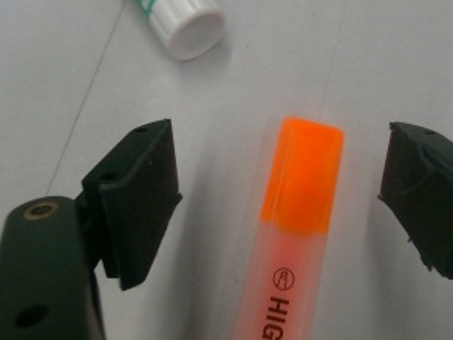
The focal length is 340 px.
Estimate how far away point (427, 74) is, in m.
0.144
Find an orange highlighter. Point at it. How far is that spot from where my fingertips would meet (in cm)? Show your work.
Where the fingertips would meet: pixel (273, 161), depth ~ 10.8 cm
Orange highlighter: pixel (275, 319), depth ~ 10.7 cm
Ahead = object depth - fingertip depth = 10.7 - 10.8 = -0.1 cm
Right of the fingertips ~ 0.1 cm
Down from the fingertips ~ 5.0 cm
Straight-line distance = sqrt(ahead**2 + right**2 + down**2) = sqrt((-0.1)**2 + 0.1**2 + 5.0**2) = 5.0 cm
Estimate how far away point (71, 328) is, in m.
0.048
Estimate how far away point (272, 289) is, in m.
0.109
